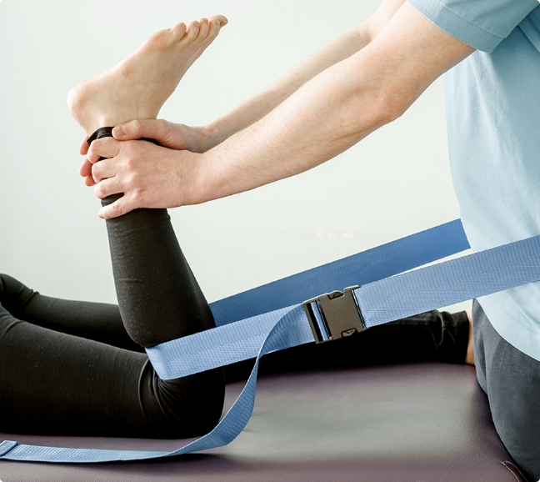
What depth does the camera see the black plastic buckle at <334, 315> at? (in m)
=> 1.165
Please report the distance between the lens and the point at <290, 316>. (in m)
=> 1.176
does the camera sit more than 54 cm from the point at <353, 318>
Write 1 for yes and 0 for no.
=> 1
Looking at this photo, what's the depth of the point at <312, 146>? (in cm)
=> 114.8
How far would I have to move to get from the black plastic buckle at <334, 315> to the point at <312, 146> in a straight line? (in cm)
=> 21.4
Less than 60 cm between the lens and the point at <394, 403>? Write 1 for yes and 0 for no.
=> 0
